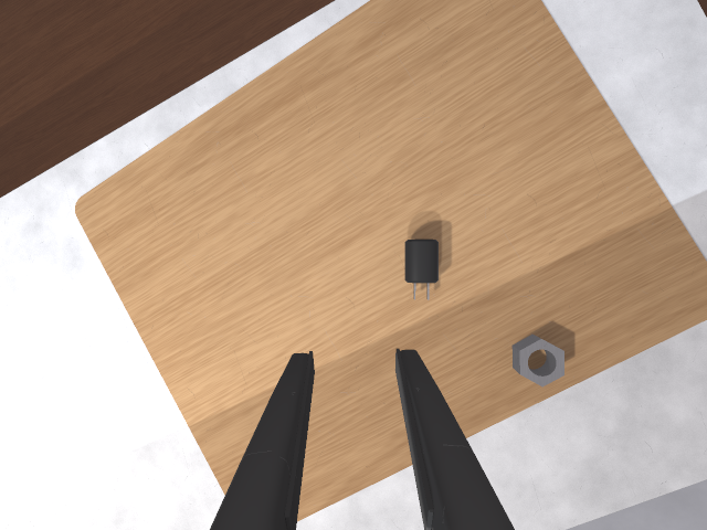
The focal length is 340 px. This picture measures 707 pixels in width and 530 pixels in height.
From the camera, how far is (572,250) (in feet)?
1.066

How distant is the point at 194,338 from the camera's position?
37.3 cm

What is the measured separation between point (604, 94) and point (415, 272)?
0.808 feet

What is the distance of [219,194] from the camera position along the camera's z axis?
36.8 cm

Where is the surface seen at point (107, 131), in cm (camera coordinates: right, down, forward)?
(-96.5, -52.3, 133.2)

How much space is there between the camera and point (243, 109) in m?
0.363

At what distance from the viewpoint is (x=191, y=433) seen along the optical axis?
0.377m

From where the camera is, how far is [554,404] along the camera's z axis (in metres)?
0.331

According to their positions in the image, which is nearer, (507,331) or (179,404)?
(507,331)

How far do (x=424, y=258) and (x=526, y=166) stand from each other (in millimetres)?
137

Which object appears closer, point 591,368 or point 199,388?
point 591,368

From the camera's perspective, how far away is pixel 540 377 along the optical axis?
31.1 cm

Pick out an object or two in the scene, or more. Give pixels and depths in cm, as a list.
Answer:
- plug (421, 262): 31.5 cm
- nut (550, 363): 31.9 cm

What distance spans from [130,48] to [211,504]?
1.614 m

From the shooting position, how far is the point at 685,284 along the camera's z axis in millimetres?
314

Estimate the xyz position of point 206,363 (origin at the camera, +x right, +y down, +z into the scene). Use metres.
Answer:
(-0.162, 0.108, 0.372)

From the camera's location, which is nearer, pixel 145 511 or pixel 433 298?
pixel 433 298

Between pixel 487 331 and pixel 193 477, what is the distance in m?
0.357
